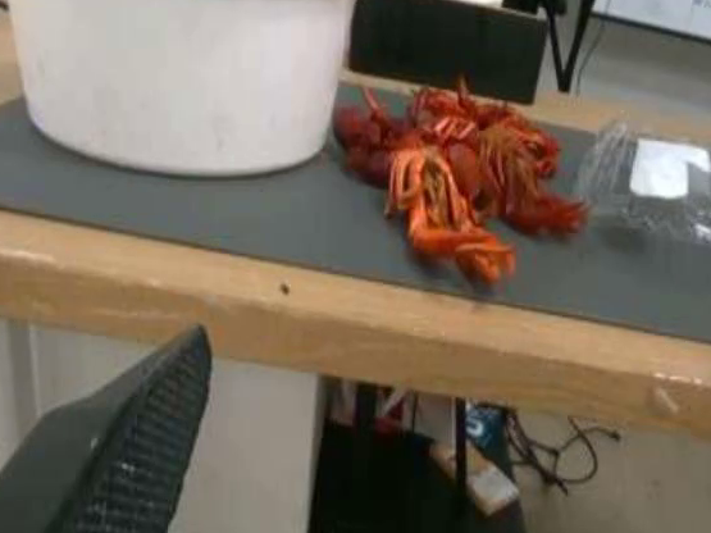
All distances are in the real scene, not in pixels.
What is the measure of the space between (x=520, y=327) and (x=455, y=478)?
1039 mm

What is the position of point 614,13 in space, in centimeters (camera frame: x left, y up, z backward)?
(-109.7, 80.6, -254.8)

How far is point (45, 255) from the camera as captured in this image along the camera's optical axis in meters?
0.265

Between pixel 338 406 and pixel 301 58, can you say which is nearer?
pixel 301 58

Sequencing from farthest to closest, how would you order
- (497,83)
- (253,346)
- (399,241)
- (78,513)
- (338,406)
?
(338,406) → (497,83) → (399,241) → (253,346) → (78,513)

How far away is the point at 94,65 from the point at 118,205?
0.060 metres

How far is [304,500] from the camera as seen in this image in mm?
1098

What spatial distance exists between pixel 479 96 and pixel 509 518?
75.4cm

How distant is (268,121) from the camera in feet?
1.186

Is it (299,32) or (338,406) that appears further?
(338,406)

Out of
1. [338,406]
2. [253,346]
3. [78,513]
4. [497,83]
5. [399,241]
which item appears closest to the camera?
[78,513]

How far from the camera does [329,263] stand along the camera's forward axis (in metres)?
0.294

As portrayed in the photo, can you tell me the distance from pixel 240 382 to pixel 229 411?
1.82 inches

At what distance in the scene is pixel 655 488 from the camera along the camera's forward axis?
4.867 feet

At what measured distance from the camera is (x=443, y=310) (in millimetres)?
275

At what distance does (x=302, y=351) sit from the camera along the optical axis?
263mm

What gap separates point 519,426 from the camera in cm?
159.5

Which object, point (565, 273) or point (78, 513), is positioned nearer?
point (78, 513)

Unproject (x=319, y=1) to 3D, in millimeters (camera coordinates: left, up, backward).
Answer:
(20, 111, -351)

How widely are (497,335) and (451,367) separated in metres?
0.024

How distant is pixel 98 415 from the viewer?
91 mm

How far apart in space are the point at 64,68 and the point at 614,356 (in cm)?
29.5

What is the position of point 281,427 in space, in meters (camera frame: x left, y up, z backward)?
(0.123, -0.203, -1.055)
